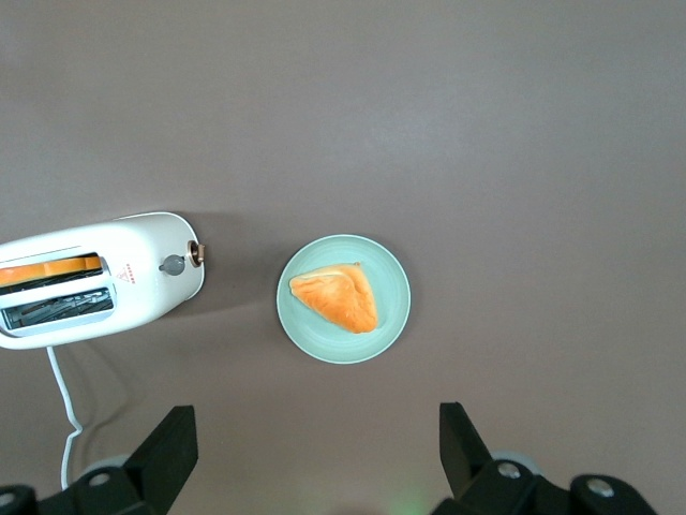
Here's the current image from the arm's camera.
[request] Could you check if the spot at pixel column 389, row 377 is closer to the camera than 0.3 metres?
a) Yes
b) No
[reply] b) No
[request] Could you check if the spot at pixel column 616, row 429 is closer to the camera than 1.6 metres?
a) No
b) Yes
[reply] b) Yes
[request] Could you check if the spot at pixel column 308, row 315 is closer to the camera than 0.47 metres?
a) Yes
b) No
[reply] b) No
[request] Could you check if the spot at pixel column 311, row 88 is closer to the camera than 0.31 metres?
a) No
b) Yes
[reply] a) No
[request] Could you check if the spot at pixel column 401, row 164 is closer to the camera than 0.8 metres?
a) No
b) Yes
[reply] b) Yes
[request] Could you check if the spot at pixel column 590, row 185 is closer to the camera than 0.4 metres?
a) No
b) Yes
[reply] a) No
